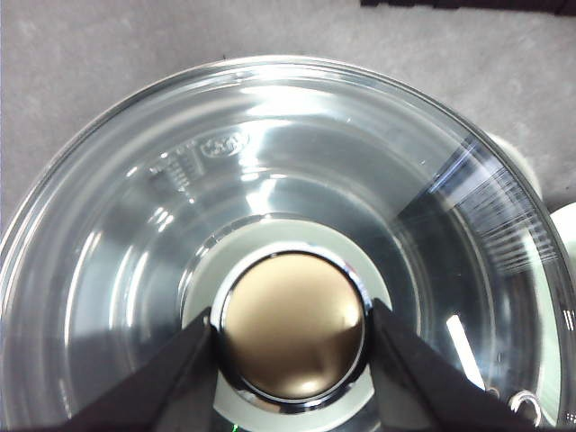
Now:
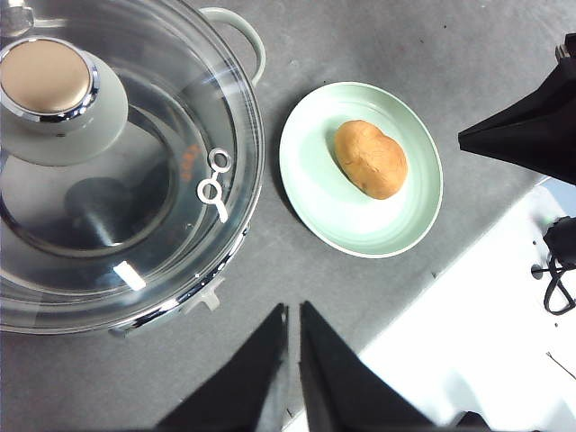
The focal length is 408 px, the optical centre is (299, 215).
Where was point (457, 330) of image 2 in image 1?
out of view
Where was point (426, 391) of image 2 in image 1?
out of view
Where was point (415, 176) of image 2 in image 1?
out of view
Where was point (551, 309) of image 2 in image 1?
out of view
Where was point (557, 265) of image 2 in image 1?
out of view
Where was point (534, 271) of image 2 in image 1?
out of view
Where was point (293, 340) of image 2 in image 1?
moved
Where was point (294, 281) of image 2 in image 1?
out of view
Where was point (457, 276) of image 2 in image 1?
out of view
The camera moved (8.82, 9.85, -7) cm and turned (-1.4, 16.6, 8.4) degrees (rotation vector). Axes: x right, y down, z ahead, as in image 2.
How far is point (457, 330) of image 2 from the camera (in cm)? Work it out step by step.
Match in image 1: out of view, so can't triangulate
Estimated depth ≈ 47.0 cm
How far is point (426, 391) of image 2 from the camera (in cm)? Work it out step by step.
Match in image 1: out of view, so can't triangulate
Estimated depth ≈ 43.9 cm
